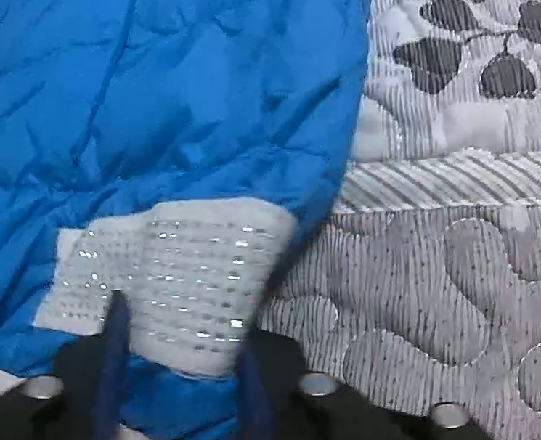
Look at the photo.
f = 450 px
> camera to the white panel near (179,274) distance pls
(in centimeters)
I'd estimate 11.3 centimeters.
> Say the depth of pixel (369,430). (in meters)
It's roughly 0.072 meters from the lens.
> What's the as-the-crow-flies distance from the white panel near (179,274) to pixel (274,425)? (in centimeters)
Approximately 5.0 centimeters.
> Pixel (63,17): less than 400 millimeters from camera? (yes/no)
yes
